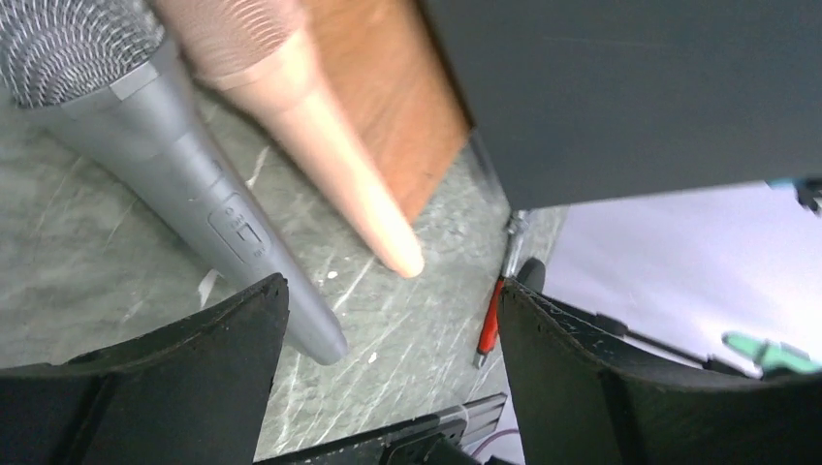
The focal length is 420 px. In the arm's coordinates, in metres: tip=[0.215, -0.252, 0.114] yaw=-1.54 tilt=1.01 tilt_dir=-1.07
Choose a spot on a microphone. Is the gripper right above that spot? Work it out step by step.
Microphone: pixel (92, 72)
Going straight down, the gripper lands at: (260, 227)
Offset right in the picture: about -0.049 m
Offset up in the picture: about 0.071 m
Picture right, in the arm's axes = (cos(yaw), sin(yaw)) = (cos(-1.54), sin(-1.54)) = (0.031, -1.000)
Picture up, in the arm's axes = (-sin(yaw), cos(yaw)) = (1.000, 0.031)
Move = offset right * picture right + offset up * picture up = -0.049 * (0.031, -1.000) + 0.071 * (1.000, 0.031) = (0.069, 0.051) m
Target = tip + move = (0.215, -0.252) + (0.069, 0.051) = (0.284, -0.201) m
Length of the move = sqrt(0.069^2 + 0.051^2) = 0.086 m
Lined up (within 0.02 m)? 0.086 >= 0.02, so no
